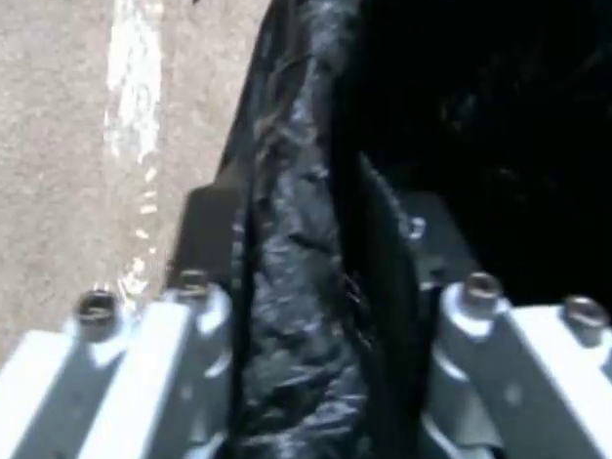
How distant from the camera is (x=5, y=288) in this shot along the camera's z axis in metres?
0.32

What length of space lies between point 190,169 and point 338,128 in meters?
0.29

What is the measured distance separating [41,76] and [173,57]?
11.0 centimetres

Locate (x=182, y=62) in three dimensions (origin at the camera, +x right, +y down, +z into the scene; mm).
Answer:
(-112, -113, 414)

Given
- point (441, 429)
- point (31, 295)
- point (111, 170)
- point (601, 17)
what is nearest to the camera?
point (441, 429)

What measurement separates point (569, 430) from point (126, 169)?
1.169ft

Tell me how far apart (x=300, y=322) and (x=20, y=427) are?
0.169 feet

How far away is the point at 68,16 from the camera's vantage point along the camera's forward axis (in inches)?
15.37

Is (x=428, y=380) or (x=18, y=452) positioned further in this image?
(x=428, y=380)

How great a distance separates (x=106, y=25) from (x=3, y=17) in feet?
0.27

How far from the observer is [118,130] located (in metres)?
0.38

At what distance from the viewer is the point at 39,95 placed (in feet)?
1.19

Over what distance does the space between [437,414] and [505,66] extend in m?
0.14

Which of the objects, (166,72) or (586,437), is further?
(166,72)

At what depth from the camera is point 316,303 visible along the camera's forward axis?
98mm

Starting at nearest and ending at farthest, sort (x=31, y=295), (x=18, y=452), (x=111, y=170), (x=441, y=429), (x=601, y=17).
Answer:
(x=18, y=452) < (x=441, y=429) < (x=601, y=17) < (x=31, y=295) < (x=111, y=170)

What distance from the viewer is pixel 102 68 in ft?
1.27

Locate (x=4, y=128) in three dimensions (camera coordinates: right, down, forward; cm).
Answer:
(-23.4, -5.9, 34.6)

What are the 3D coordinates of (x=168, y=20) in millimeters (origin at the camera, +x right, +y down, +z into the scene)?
(-128, -146, 422)

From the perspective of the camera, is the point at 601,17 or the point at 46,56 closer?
the point at 601,17

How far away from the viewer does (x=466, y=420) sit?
0.09m

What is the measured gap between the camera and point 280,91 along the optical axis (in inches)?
4.64

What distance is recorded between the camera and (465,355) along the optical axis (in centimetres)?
8.6
